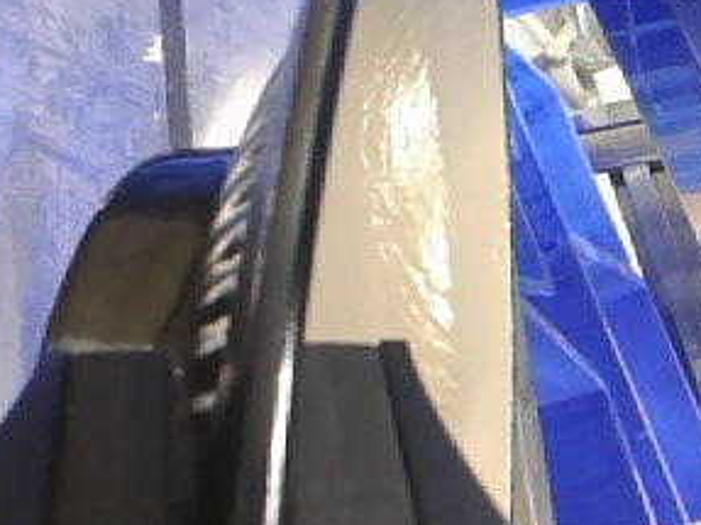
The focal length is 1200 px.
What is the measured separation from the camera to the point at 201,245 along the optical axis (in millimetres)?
144

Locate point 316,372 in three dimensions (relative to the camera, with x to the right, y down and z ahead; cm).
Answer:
(-0.3, 0.9, 10.0)

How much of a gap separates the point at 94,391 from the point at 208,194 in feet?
0.236

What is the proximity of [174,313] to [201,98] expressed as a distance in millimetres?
268

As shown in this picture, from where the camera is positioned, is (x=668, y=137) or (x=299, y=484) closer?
(x=299, y=484)

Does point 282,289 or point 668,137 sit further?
point 668,137

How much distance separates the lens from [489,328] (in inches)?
10.04

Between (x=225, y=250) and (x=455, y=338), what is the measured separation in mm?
135

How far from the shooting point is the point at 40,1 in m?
0.325

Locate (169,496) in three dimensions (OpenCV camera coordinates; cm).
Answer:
(-1.3, 1.6, 8.6)

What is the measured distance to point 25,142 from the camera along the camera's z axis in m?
0.307

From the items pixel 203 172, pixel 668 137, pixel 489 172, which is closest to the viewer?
pixel 203 172

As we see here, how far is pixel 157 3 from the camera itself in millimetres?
386

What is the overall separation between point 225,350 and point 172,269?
2.33 inches

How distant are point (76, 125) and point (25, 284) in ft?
0.189

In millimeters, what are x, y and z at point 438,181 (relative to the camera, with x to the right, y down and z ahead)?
(17, -15, 231)

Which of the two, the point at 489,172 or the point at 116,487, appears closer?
the point at 116,487

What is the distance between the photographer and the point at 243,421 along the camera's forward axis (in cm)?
9.1

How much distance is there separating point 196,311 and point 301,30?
0.028 meters

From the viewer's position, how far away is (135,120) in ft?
1.193

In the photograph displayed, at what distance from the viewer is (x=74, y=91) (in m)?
0.334

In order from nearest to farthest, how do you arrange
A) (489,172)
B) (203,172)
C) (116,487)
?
(116,487) < (203,172) < (489,172)

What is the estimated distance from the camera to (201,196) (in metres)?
0.165
